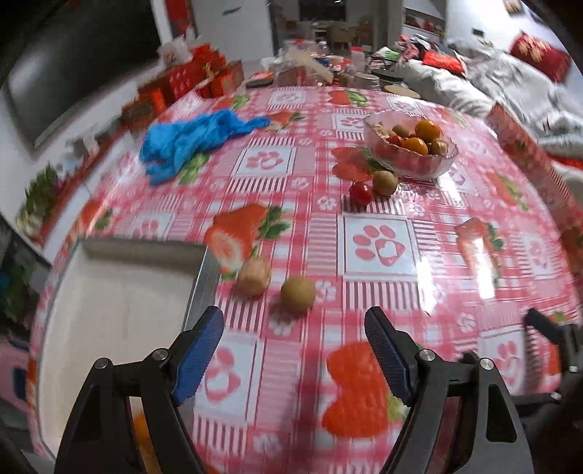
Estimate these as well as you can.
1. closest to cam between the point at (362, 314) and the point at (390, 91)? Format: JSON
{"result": "point at (362, 314)"}
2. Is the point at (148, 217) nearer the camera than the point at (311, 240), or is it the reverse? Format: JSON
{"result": "point at (311, 240)"}
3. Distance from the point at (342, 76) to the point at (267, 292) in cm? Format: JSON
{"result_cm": 78.7}
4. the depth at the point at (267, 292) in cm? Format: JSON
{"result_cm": 17.5}
